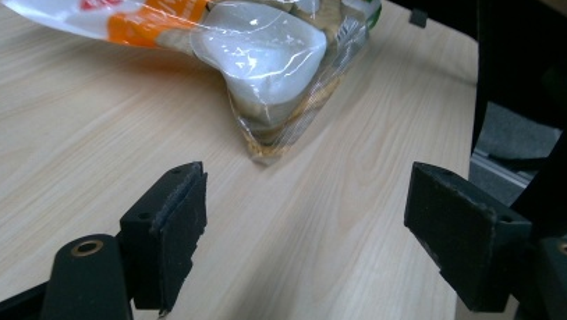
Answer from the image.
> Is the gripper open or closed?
Open
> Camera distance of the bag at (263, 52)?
Roughly 8 inches.
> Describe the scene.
A partly see-through plastic package with orange and white areas lies on a pale wooden table, with brown and white contents showing inside. Two black gripper fingers reach in from the lower left and lower right. Beyond the table's edge on the right, it is mostly dark.
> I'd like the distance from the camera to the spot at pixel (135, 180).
6 inches from the camera.
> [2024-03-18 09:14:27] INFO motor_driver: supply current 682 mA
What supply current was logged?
682 mA
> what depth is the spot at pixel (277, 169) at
Roughly 8 inches.
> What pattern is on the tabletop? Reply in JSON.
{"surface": "tabletop", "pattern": "wood grain"}
